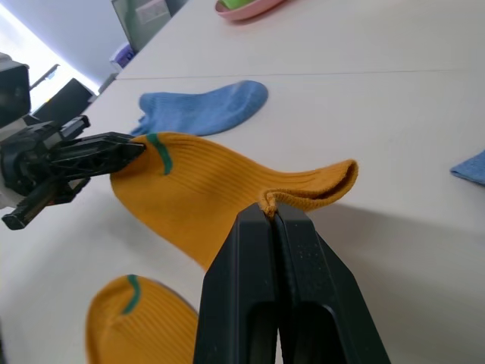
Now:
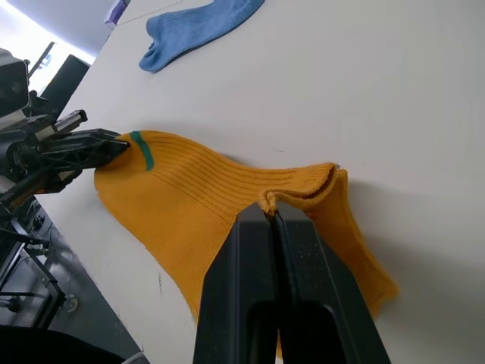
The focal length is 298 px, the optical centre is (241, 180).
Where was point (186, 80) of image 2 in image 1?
hidden
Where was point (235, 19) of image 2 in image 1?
[226, 123]
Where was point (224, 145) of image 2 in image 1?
[191, 278]
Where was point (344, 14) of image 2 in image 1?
[334, 160]
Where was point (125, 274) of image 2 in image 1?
out of view
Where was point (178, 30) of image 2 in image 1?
[169, 114]
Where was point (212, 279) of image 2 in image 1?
on the gripper
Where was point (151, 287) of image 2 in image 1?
out of view
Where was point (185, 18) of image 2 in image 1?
[178, 103]
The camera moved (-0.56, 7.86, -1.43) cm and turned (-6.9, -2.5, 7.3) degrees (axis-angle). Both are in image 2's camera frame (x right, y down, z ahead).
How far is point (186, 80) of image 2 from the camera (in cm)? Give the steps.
In image 1: hidden, so can't triangulate
Depth ≈ 33.7 cm
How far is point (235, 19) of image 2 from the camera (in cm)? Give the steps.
In image 1: (226, 123)
Lens distortion: small
Corrected for the turn = (226, 123) rotated by (6.9, 2.5, -7.3) degrees = (229, 87)
Shift in y = 87 - 19 = 68 px
Pixels from centre = 87 - 180 = -93 px
Depth = (focal length × move down - pixels from centre × move ahead) / shift = (298 × 7.86 - (-93) × (-1.43)) / 68 = (2342.28 - 132.99) / 68 = 2209.29 / 68 = 32.5 cm
